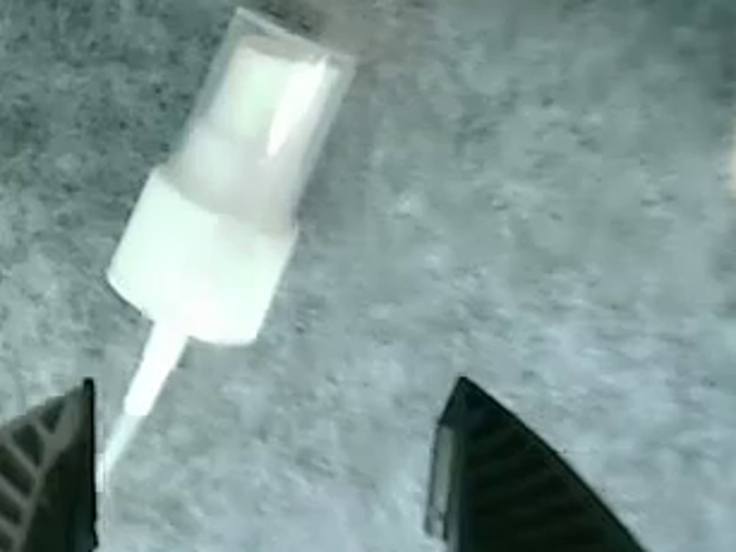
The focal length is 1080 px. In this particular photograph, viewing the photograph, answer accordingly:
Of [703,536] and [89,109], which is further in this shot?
[703,536]

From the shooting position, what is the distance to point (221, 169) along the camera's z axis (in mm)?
150

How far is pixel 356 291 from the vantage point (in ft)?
0.576

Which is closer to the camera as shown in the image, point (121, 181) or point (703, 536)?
point (121, 181)

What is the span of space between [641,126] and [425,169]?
0.108 ft

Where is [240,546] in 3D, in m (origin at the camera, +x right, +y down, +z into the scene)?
(-0.022, 0.047, 0.192)

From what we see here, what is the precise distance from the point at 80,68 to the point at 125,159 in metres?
0.016

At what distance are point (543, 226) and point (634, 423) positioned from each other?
41 mm

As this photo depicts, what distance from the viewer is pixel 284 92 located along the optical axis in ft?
0.496

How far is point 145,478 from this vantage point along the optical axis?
18.3 cm

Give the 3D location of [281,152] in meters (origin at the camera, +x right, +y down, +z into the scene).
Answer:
(-0.012, -0.018, 0.153)

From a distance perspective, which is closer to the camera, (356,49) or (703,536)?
(356,49)

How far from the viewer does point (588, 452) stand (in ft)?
0.638

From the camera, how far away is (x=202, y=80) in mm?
158

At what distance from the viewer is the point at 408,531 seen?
19.5 cm

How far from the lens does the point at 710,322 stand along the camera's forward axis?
0.617 feet

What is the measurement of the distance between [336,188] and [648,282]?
54 mm

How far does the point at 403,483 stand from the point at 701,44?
8.5 cm

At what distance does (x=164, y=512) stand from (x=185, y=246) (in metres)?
0.060

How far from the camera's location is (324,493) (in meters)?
0.189

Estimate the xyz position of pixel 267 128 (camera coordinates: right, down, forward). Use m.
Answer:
(-0.014, -0.021, 0.151)
